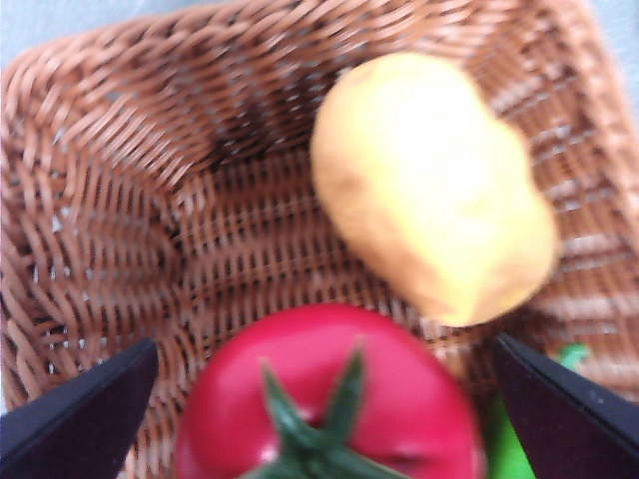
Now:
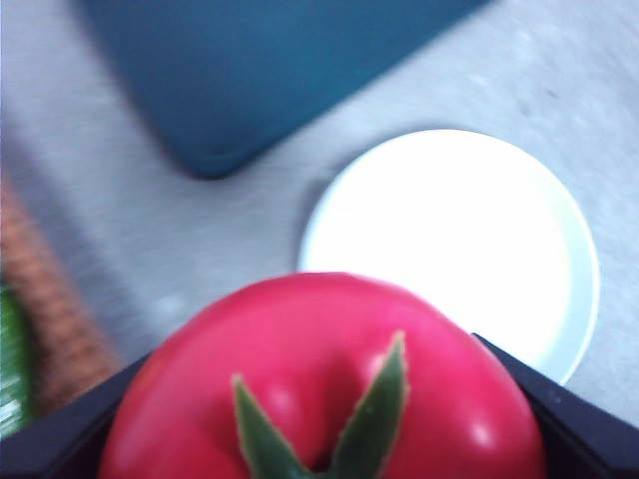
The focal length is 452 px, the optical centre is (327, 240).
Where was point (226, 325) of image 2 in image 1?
moved
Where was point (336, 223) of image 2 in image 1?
out of view
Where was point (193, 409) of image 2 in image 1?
moved
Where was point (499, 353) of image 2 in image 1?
on the gripper
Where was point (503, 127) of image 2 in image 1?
out of view
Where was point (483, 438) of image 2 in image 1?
moved
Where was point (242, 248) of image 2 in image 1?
out of view
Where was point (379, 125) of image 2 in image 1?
out of view
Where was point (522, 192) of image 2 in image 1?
out of view
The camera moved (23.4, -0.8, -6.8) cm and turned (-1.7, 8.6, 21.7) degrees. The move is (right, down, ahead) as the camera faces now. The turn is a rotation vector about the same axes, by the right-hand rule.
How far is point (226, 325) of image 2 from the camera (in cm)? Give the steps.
Same point in image 1: it moved, so can't triangulate
Depth by eye: about 8.1 cm
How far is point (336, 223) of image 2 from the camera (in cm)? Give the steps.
Same point in image 1: out of view, so can't triangulate
Depth by eye: about 28.8 cm
